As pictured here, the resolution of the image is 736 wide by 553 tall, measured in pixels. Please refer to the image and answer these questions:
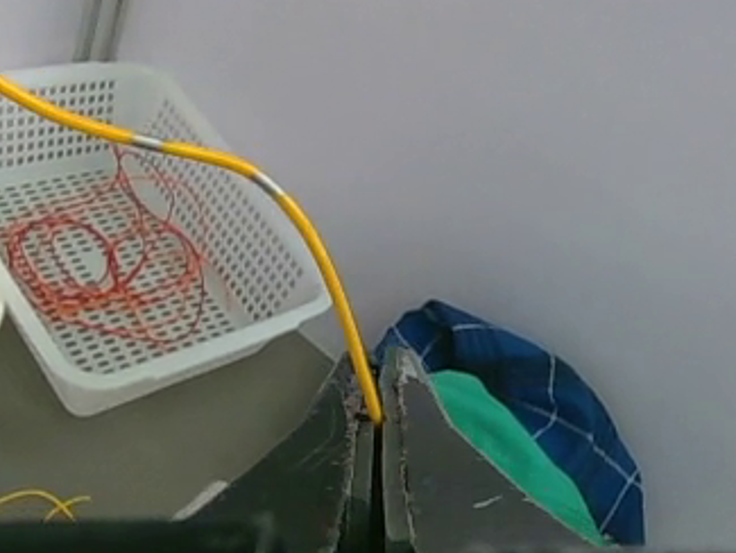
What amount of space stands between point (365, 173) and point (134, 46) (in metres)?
0.29

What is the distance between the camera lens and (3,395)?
70.8 centimetres

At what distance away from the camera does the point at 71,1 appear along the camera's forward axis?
0.85 meters

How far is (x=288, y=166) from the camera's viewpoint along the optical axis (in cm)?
85.9

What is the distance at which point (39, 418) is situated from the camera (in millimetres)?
708

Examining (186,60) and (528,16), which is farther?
(186,60)

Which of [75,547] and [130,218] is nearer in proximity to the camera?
[75,547]

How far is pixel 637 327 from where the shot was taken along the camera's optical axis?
2.415 ft

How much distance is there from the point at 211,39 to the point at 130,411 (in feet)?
1.17

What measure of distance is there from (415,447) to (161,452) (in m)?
0.67

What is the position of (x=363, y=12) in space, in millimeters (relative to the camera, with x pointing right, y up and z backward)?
(-4, 223, -741)

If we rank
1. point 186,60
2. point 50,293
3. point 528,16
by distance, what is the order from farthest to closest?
point 186,60
point 50,293
point 528,16

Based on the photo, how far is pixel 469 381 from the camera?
2.220 feet

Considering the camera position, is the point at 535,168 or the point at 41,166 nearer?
the point at 535,168

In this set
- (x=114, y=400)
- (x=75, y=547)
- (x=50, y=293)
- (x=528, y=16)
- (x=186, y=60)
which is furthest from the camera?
(x=186, y=60)

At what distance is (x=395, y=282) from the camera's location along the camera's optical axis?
2.792 feet

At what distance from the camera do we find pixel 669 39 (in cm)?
62.3

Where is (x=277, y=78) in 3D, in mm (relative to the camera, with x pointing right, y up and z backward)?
(-84, 185, -820)

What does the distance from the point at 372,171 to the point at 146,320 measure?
0.25 m

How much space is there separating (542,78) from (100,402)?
0.43 meters

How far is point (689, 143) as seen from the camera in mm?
647

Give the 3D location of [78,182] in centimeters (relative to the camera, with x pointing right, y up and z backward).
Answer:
(-29.3, 9.5, -89.4)

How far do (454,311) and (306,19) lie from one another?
287 mm
